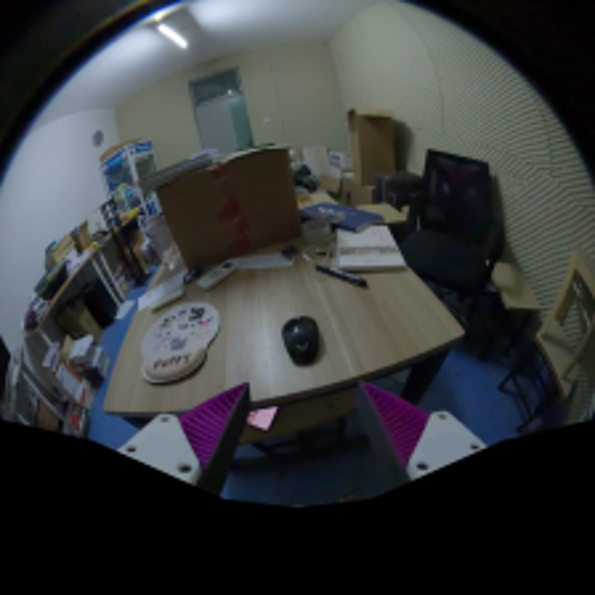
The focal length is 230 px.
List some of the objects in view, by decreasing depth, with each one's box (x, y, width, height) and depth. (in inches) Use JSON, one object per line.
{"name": "brown cardboard box", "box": [319, 175, 24, 19], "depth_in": 110.8}
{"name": "brown cardboard box", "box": [340, 178, 35, 29], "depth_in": 97.2}
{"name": "brown cardboard box", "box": [348, 109, 48, 77], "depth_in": 71.5}
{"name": "black office chair", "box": [401, 149, 104, 164], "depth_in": 45.9}
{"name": "blue book", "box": [300, 202, 82, 32], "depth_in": 31.6}
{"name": "white remote control", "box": [197, 260, 39, 30], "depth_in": 25.9}
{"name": "brown cardboard box", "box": [157, 149, 143, 119], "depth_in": 25.8}
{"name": "white notebook", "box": [337, 226, 69, 45], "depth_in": 24.3}
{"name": "pink paper", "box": [247, 406, 32, 24], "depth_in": 23.1}
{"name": "white mouse pad", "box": [141, 303, 79, 79], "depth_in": 18.6}
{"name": "black computer mouse", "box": [282, 316, 37, 48], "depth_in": 15.5}

